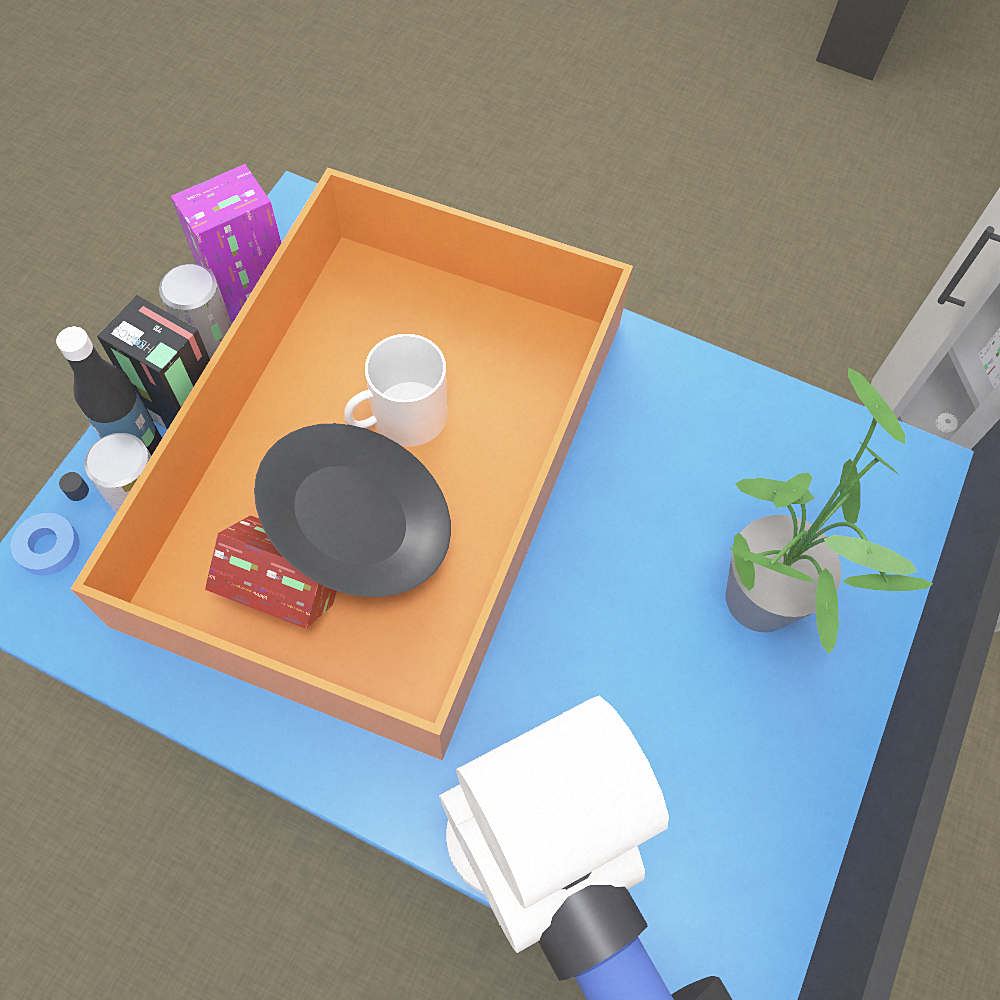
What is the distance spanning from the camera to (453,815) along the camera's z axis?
87.3 cm

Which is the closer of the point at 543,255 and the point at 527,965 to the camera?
the point at 543,255

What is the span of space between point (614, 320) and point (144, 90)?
1.625 meters

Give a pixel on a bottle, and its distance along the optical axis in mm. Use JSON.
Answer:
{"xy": [105, 391], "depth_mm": 1077}

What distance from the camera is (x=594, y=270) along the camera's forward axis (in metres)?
1.237

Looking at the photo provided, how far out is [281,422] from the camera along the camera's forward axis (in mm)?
1246

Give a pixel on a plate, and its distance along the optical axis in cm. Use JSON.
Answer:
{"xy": [352, 510], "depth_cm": 113.0}

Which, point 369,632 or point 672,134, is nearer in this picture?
point 369,632

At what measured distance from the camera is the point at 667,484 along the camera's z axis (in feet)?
4.028

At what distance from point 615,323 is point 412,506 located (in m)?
0.343

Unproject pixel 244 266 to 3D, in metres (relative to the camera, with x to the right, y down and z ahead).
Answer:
(-0.310, -0.284, 1.241)

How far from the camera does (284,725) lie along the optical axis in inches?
42.94

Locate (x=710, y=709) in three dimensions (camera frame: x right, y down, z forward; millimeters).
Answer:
(229, 228, 1111)

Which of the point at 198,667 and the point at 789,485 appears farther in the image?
the point at 198,667

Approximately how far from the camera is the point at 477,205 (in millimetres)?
2217

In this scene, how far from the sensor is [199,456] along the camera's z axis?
1.183 metres

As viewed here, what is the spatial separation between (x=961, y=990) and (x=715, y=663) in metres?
0.865

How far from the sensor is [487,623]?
40.81 inches

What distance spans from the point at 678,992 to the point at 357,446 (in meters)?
0.682
